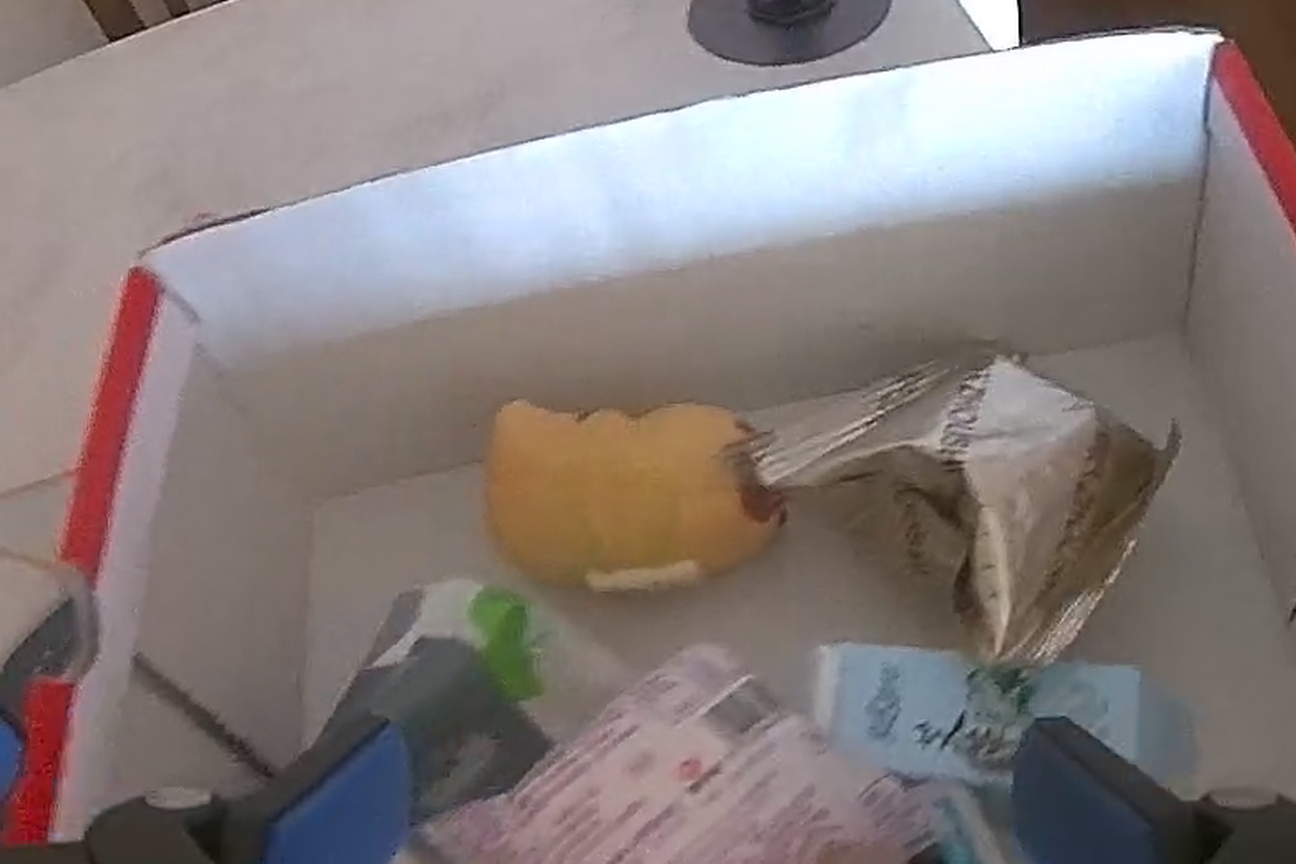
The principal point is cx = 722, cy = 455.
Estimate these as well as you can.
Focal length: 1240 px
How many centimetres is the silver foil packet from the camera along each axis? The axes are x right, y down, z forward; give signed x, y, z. (6.5, 0.8, 27.4)
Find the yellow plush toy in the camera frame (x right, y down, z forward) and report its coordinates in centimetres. (-2.6, 1.3, 30.5)
